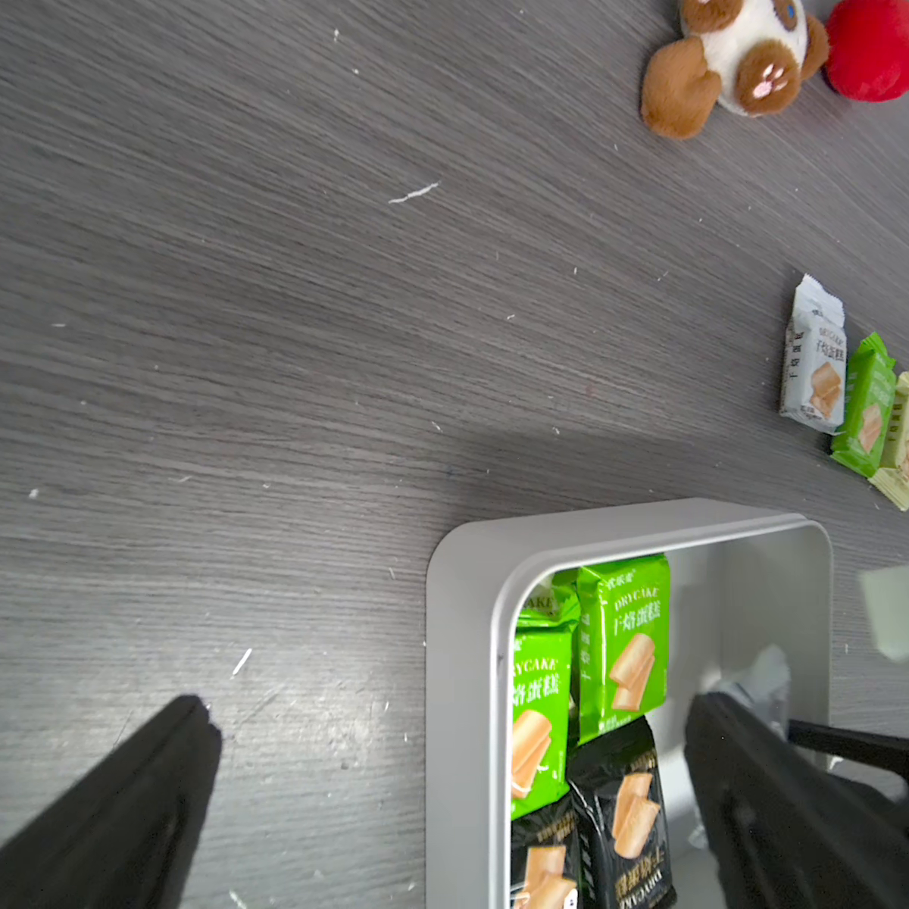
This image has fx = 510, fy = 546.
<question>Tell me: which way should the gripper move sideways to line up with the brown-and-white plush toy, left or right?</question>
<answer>right</answer>
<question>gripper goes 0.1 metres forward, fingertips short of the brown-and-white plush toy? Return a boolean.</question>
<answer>true</answer>
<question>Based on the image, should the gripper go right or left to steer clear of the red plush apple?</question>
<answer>left</answer>
